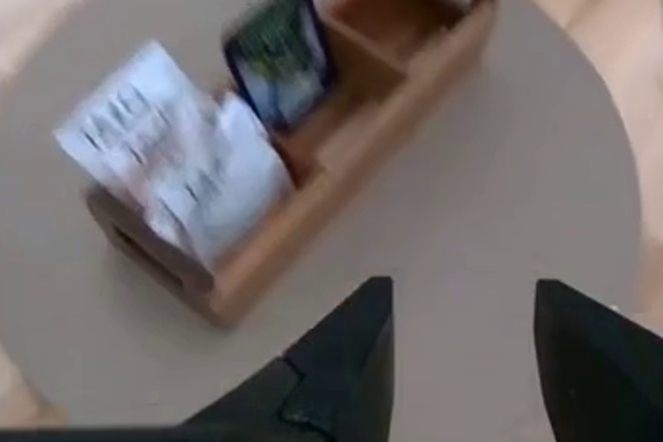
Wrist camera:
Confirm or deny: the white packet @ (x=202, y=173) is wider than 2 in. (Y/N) Y.
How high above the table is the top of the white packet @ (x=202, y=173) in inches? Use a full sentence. The top of the white packet @ (x=202, y=173) is 3.4 in above the table.
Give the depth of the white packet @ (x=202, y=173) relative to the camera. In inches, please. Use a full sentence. The distance from the camera to the white packet @ (x=202, y=173) comes out to 10.2 in.
